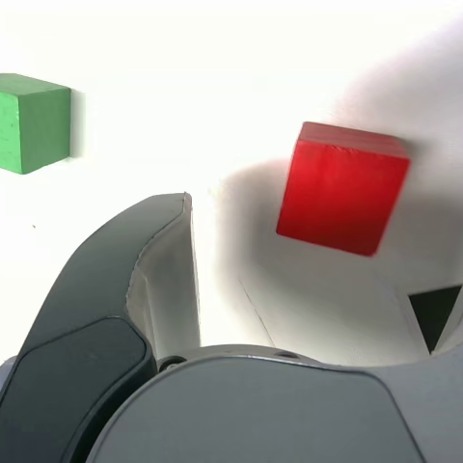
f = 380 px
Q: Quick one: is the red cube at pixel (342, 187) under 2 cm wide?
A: no
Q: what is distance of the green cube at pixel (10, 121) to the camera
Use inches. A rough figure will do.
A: 7 in
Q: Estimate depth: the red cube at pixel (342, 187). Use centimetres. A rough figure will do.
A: 14 cm
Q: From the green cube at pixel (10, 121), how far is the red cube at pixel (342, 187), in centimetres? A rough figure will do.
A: 15 cm
